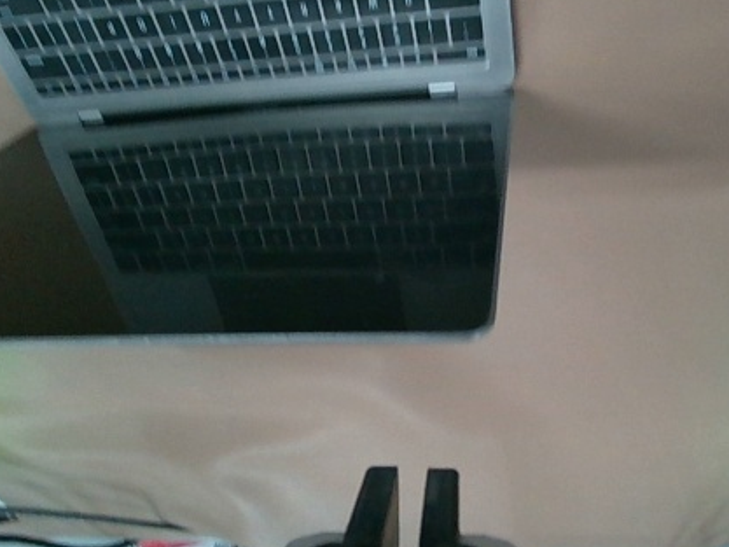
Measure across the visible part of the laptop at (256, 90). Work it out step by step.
True size ≈ 29.6 cm
Opposite edges: (16, 90), (509, 90)
Apparent size = 509 − 16 = 493 px
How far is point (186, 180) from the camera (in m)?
0.34
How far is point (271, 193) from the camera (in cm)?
32.1
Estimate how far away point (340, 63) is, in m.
0.38
